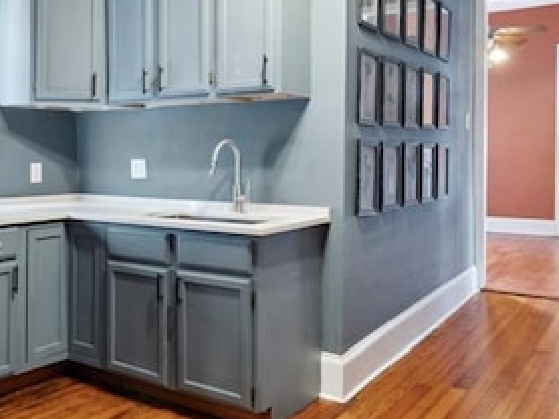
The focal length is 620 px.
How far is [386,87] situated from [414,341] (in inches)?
61.2

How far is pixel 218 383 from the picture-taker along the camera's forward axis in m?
2.68

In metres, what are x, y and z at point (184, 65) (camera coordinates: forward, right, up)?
(3.01, -0.48, 0.72)

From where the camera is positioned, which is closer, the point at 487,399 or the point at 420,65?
the point at 487,399

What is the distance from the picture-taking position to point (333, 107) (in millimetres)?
2977

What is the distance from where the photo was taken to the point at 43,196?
3652mm

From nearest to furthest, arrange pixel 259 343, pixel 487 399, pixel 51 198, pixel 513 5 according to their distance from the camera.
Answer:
pixel 259 343, pixel 487 399, pixel 51 198, pixel 513 5

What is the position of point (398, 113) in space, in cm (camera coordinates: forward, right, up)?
(361, 66, 55)

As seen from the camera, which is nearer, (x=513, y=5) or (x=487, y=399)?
(x=487, y=399)

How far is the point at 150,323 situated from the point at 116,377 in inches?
17.4

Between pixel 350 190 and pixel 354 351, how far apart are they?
2.62 feet

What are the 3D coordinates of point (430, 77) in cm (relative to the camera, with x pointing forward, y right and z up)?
(412, 96, 86)

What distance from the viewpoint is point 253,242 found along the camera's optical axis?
256cm

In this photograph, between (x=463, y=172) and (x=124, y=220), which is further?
(x=463, y=172)

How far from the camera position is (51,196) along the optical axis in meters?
3.71

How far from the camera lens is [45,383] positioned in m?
3.13

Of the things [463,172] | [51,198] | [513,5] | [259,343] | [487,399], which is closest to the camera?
[259,343]

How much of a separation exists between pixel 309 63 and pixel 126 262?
1.30m

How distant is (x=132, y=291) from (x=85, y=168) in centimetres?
127

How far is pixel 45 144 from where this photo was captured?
3.66 metres

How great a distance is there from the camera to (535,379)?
3.44 metres

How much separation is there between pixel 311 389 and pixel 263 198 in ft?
3.11

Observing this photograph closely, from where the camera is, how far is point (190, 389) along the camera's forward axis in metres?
2.76
